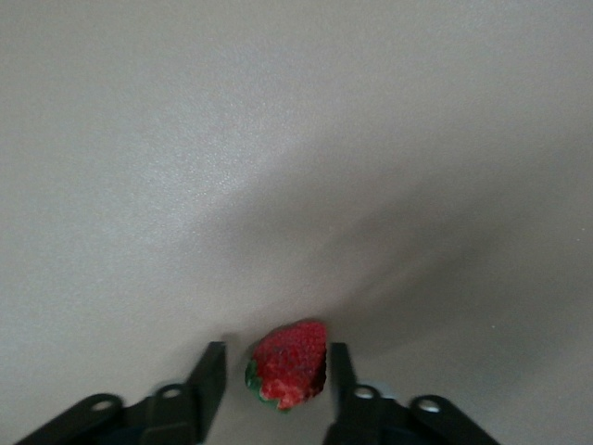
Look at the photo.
Looking at the strawberry, how wide is it? (Unit: cm) A rough figure will do. 3 cm
Give the depth of the strawberry relative to the camera. (Unit: cm) A rough figure will do. 14 cm
